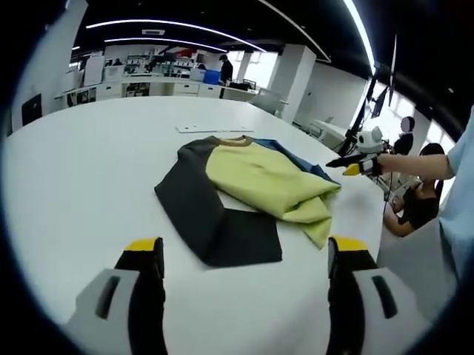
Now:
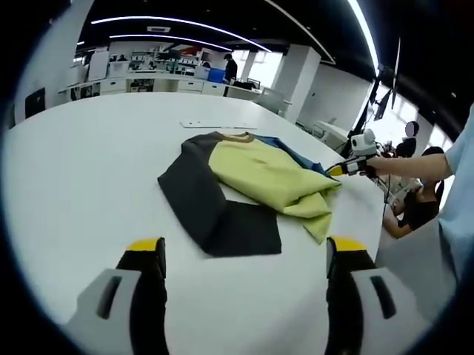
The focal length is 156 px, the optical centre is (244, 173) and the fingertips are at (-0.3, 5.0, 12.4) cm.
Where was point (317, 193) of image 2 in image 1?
[316, 197]
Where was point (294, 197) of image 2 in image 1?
[293, 203]
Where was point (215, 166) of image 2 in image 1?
[212, 173]
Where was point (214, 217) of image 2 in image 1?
[212, 226]
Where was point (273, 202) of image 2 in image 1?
[272, 208]
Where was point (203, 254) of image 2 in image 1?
[202, 264]
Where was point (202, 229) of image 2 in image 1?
[200, 238]
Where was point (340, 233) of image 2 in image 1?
[341, 233]
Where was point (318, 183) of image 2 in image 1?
[317, 186]
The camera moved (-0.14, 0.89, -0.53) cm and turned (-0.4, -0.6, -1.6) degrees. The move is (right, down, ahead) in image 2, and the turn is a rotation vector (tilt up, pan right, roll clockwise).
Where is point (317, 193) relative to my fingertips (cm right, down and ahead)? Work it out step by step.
Same point in image 1: (316, 197)
Lens distortion: small
Corrected for the turn = (316, 197) rotated by (0.4, 0.6, 1.6) degrees = (317, 198)
Shift in y = 198 - 193 = 5 px, too small to triangulate
Depth ~ 27.5 cm
Right of the camera ~ 13.9 cm
Down from the camera ~ 3.8 cm
Offset = (right, down, depth) - fingertips = (13.9, 3.8, 27.5) - (-0.3, 5.0, 12.4) = (14.2, -1.2, 15.1) cm
Would the fingertips close on that exact spot? no
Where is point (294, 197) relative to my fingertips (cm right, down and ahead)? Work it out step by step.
Same point in image 1: (293, 203)
Lens distortion: small
Corrected for the turn = (293, 203) rotated by (0.4, 0.6, 1.6) degrees = (294, 203)
Shift in y = 203 - 197 = 6 px, too small to triangulate
Depth ~ 26.3 cm
Right of the camera ~ 8.8 cm
Down from the camera ~ 4.2 cm
Offset = (right, down, depth) - fingertips = (8.8, 4.2, 26.3) - (-0.3, 5.0, 12.4) = (9.1, -0.8, 13.9) cm
Would the fingertips close on that exact spot? no
